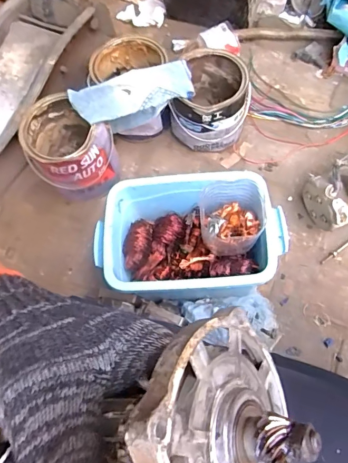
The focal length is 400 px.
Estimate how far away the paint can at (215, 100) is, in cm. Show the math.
Endpoints: (210, 48), (210, 152)
True span: about 21.3 cm
Span in pixels = 152 - 48 = 104 px
Depth = focal length * true span / span in pixels = 400 * 21.3 / 104 = 81.9 cm
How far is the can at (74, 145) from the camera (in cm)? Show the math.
Endpoints: (26, 112), (117, 181)
True span: about 22.3 cm
Span in pixels = sqrt((117 - 26)^2 + (181 - 112)^2) = 114 px
Depth = focal length * true span / span in pixels = 400 * 22.3 / 114 = 78.2 cm
